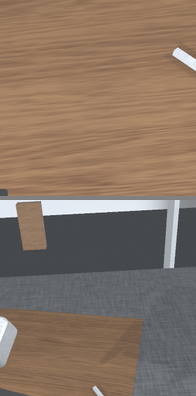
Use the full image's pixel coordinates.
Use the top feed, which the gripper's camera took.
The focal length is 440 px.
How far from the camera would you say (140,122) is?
0.338 meters

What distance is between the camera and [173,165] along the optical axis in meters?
0.313

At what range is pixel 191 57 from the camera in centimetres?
35.4

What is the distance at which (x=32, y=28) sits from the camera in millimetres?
413

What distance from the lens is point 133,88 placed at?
0.356m

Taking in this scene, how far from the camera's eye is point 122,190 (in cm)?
30.9

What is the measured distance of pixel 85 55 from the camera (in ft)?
1.261
